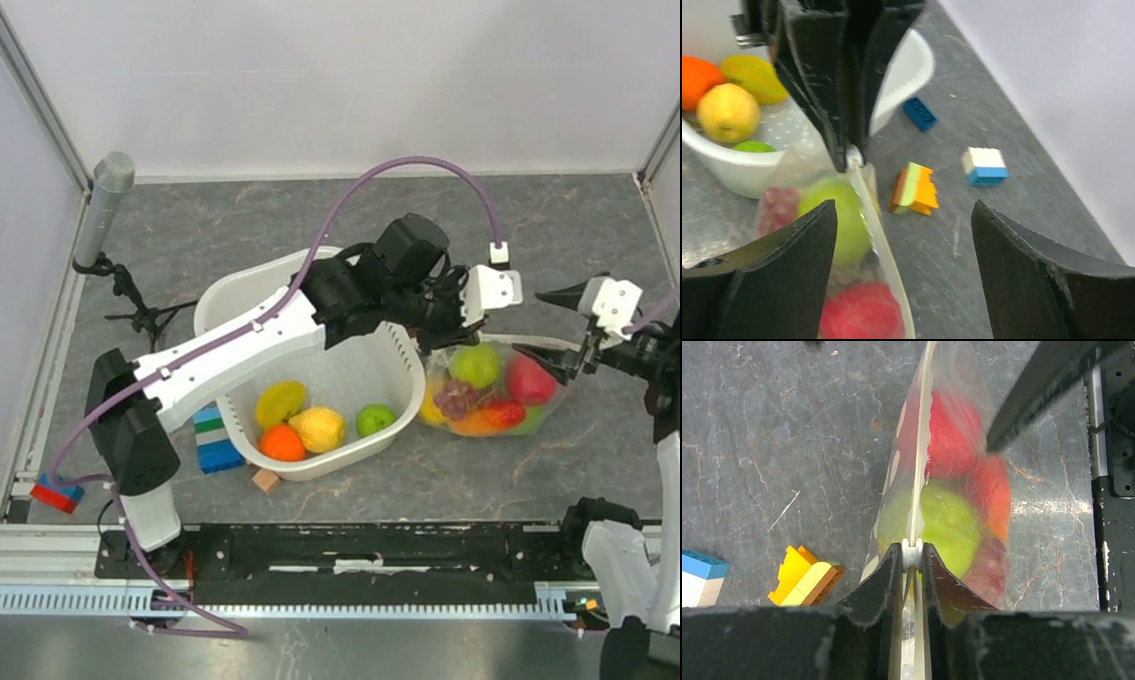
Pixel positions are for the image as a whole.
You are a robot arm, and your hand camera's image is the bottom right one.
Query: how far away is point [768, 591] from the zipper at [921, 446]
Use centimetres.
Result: They're about 34.9 cm apart.
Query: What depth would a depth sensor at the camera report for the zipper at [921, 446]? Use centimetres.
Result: 13.8 cm or so.
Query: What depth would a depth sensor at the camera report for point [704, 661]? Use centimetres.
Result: Approximately 3.2 cm.
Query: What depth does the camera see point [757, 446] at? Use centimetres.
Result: That's 42.9 cm.
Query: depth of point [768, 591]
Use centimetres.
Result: About 40.1 cm.
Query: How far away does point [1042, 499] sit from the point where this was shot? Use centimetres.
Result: It's about 36.3 cm away.
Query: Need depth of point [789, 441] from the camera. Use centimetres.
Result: That's 42.3 cm.
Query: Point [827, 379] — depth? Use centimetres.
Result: Maybe 42.7 cm.
